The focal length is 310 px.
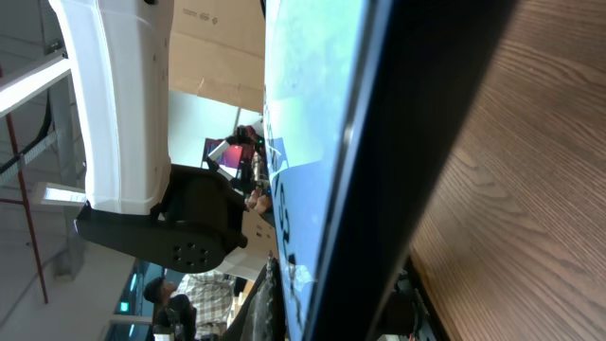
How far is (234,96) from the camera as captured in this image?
85.8 cm

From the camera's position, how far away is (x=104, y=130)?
0.223 m

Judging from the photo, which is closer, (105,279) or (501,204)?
(501,204)

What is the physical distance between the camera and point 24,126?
3160 mm

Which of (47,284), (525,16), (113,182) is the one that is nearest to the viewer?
(113,182)

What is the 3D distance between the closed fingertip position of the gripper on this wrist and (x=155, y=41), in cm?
19.3

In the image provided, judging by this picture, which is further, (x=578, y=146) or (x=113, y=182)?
(x=578, y=146)

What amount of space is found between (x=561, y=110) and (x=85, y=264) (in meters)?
5.455

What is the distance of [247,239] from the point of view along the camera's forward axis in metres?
0.319

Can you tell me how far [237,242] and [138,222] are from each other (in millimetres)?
91

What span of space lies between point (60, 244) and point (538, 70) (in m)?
5.158

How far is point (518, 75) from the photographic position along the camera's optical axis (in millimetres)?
411

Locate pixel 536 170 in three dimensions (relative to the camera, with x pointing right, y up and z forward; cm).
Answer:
(28.0, -0.2, 36.1)

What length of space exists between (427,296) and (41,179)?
4.407 m

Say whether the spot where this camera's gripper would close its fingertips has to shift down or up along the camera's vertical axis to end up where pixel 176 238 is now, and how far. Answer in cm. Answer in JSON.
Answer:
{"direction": "down", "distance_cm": 2.6}

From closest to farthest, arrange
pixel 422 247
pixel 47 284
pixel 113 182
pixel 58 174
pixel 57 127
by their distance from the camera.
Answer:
pixel 113 182, pixel 422 247, pixel 57 127, pixel 58 174, pixel 47 284

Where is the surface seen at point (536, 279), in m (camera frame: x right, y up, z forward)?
(0.260, -0.122, 0.335)

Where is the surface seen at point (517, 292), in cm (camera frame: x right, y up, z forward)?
(25.0, -14.2, 35.1)

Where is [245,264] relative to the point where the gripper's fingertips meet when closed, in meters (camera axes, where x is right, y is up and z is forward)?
(-0.057, -0.066, 0.229)

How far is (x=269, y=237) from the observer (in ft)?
1.120

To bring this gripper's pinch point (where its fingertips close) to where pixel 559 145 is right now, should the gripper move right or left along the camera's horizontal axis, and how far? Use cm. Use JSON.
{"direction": "right", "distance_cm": 29.2}

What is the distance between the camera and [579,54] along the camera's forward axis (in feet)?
1.125

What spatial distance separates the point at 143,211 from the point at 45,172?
4292mm

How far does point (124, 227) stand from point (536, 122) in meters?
0.465

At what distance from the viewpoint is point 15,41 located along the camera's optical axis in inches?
111.38

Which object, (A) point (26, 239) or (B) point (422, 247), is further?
(A) point (26, 239)

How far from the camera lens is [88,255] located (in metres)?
4.464
